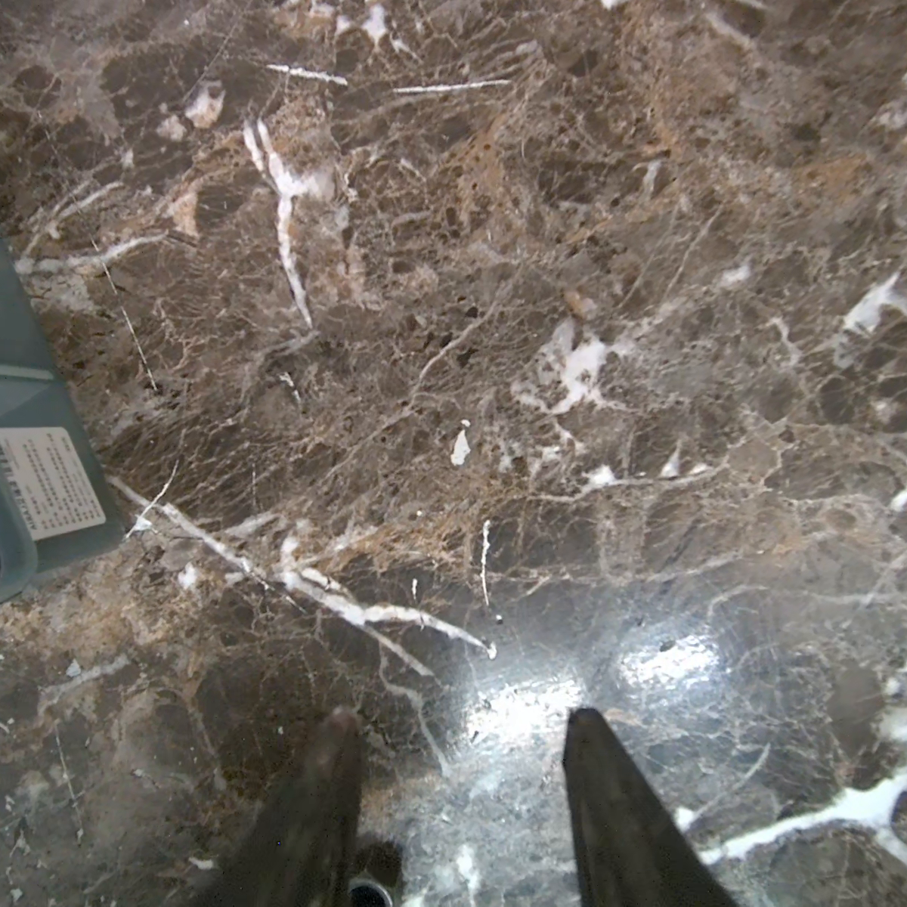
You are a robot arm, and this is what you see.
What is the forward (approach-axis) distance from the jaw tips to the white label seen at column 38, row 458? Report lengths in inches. 3.3 in
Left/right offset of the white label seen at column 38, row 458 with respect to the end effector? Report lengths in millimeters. left: 139 mm
